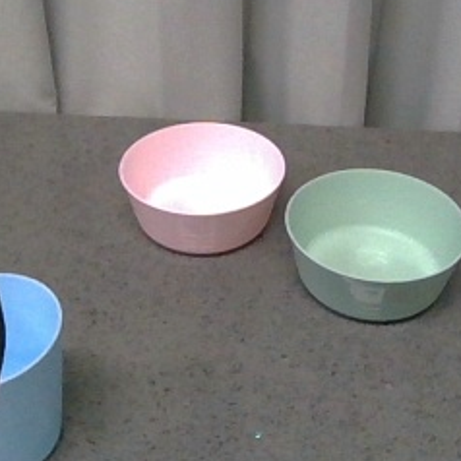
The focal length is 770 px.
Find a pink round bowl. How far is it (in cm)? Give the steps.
Pixel: (204, 181)
Opposite edges: (124, 187), (279, 187)
Apparent size = 279 - 124 = 155 px
Physical size: about 11.4 cm
Distance = focal length * physical size / apparent size = 770 * 11.4 / 155 = 56.6 cm
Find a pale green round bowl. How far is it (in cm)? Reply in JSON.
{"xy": [380, 239], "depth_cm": 55.2}
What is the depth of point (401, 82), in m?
0.717
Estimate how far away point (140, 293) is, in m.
0.512
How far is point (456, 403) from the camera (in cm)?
43.5
